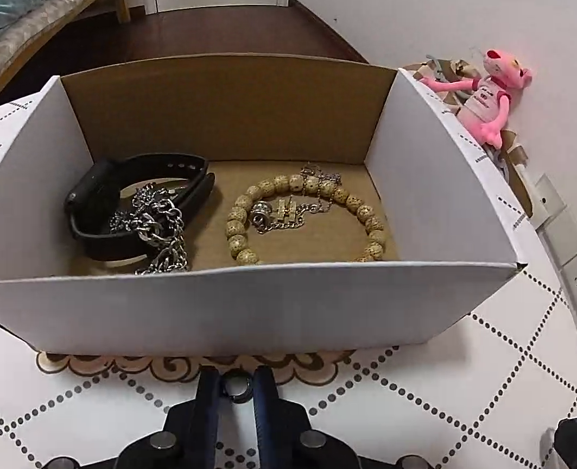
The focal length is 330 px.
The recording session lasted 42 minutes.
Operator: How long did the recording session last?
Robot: The recording session lasted 42 minutes.
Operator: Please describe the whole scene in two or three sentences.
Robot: An open box, white on the outside and brown on the inside, rests on a white tablecloth with a dotted diamond pattern and holds a black wristband, silver-coloured chains and a beaded bracelet. A pink toy figure lies behind it near the wall, and a dark wooden-looking floor is visible in the background. The black jaws of a gripper appear at the bottom edge, with a small dark ring-shaped object between them.
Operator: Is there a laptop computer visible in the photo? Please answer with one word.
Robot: No
Operator: distance camera the point at x=226, y=439
Robot: The point at x=226, y=439 sits about 10.8 cm away.
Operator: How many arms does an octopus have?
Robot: Eight arms
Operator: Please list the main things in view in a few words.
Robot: Open box, black wristband, beaded bracelet, silver chains, pink plush toy, gripper
